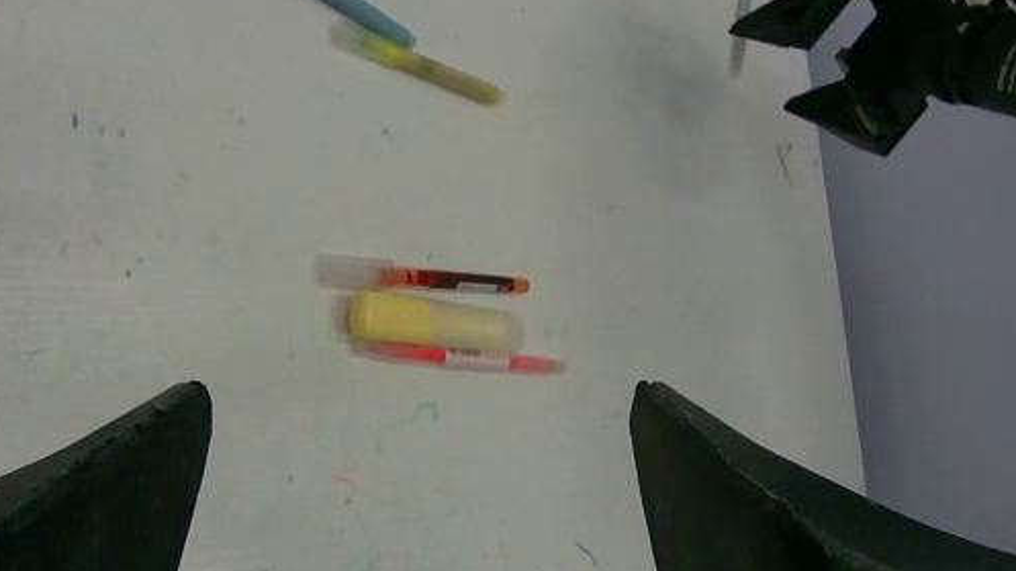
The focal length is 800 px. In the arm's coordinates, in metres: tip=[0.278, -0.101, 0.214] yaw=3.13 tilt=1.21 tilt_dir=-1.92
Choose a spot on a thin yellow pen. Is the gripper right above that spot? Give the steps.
Thin yellow pen: at (350, 37)
Spot straight below the gripper: (77, 418)
Error right in the image ≈ 0.114 m
Error up in the image ≈ 0.200 m
Image right, in the arm's axes = (cos(yaw), sin(yaw)) = (cos(3.13), sin(3.13)) = (-1.000, 0.012)
Image up, in the arm's axes = (-sin(yaw), cos(yaw)) = (-0.012, -1.000)
Move = error right · image right + error up · image up = 0.114 · (-1.000, 0.012) + 0.200 · (-0.012, -1.000) = (-0.116, -0.199) m
New position = tip + move = (0.278, -0.101) + (-0.116, -0.199) = (0.162, -0.300) m
Length of the move = √((-0.116)² + (-0.199)²) = 0.230 m
Lined up (within 0.02 m)? 0.230 ≥ 0.02, so no
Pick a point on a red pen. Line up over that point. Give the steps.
Red pen: at (336, 271)
Spot straight below the gripper: (77, 418)
Error right in the image ≈ 0.112 m
Error up in the image ≈ 0.074 m
Image right, in the arm's axes = (cos(yaw), sin(yaw)) = (cos(3.13), sin(3.13)) = (-1.000, 0.012)
Image up, in the arm's axes = (-sin(yaw), cos(yaw)) = (-0.012, -1.000)
Move = error right · image right + error up · image up = 0.112 · (-1.000, 0.012) + 0.074 · (-0.012, -1.000) = (-0.113, -0.073) m
New position = tip + move = (0.278, -0.101) + (-0.113, -0.073) = (0.165, -0.174) m
Length of the move = √((-0.113)² + (-0.073)²) = 0.135 m
Lined up to begin with (within 0.02 m)? 0.135 ≥ 0.02, so no
